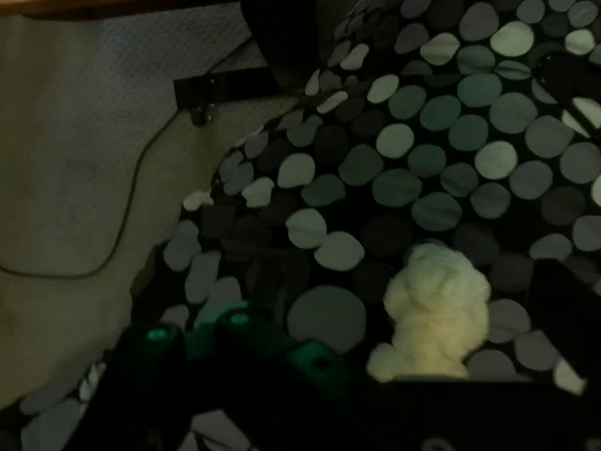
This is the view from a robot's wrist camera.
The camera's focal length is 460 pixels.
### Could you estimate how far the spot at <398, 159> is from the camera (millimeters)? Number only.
516

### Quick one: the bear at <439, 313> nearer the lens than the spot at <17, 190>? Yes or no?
Yes

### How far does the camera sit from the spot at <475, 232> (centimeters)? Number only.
48.4

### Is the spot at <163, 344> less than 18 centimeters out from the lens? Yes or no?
Yes

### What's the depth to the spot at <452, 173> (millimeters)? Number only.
493

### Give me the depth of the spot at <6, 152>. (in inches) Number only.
52.5

